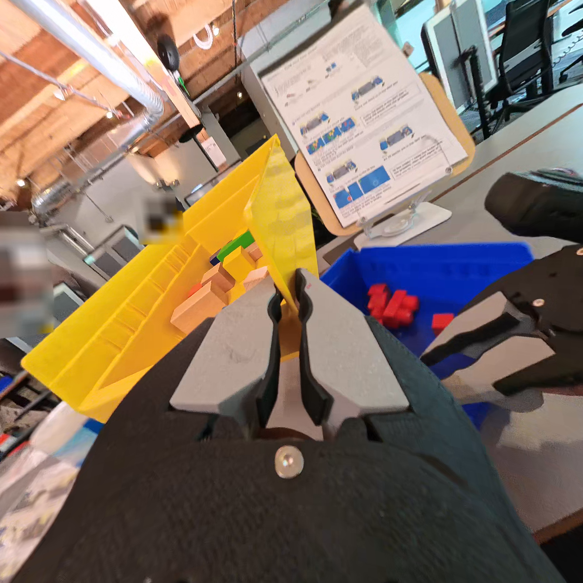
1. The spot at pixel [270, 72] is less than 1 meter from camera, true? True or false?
True
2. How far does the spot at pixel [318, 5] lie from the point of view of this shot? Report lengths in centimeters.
499.3 centimeters
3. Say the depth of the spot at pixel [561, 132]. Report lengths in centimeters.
60.1 centimeters
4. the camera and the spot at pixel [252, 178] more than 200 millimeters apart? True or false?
True
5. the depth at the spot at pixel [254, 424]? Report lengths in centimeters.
7.5 centimeters
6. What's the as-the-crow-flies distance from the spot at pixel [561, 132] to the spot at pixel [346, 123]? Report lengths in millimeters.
543 millimeters
